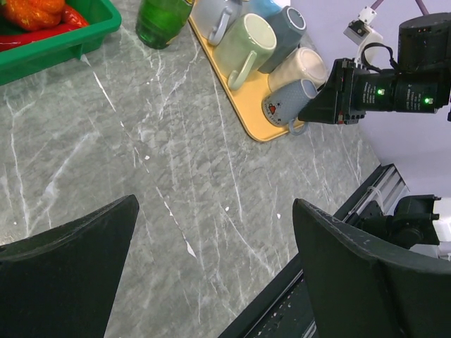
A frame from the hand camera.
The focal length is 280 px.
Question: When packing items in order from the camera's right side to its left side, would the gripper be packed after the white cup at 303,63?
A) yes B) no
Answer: A

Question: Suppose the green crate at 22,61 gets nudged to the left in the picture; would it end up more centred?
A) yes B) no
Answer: B

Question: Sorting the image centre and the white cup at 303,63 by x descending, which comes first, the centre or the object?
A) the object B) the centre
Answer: A

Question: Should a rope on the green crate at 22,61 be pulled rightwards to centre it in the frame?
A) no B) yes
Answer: B

